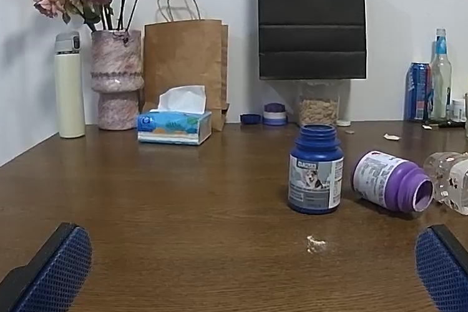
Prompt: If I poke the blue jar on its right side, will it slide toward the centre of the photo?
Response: Yes

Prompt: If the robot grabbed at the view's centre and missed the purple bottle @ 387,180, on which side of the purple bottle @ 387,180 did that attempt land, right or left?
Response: Left

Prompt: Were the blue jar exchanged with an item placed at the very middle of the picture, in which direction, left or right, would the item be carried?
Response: Right

